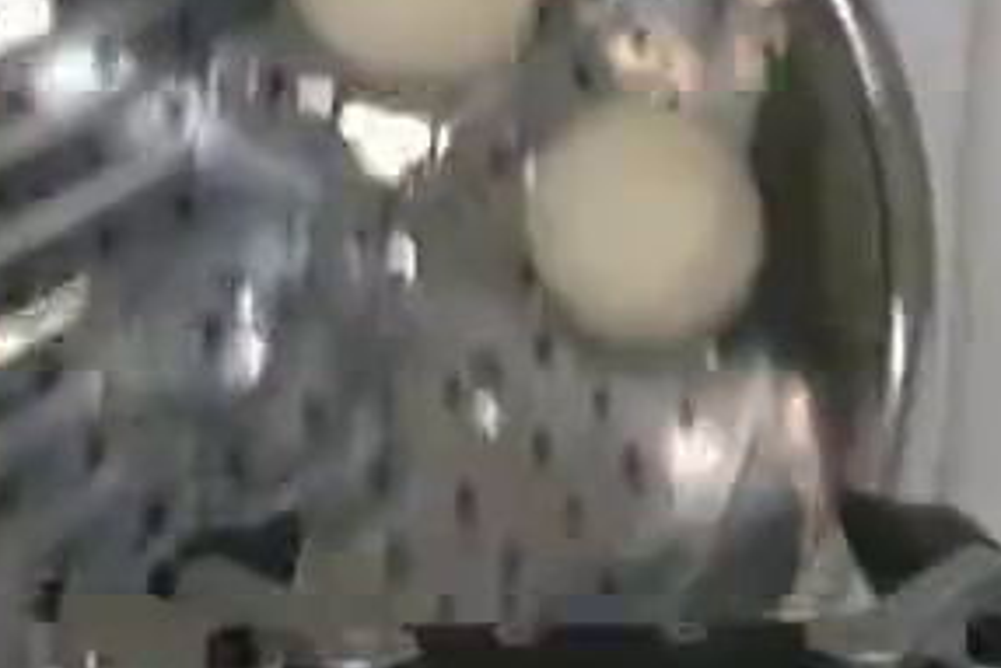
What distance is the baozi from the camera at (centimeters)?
about 32.3 cm

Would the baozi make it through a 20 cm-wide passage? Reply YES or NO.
YES

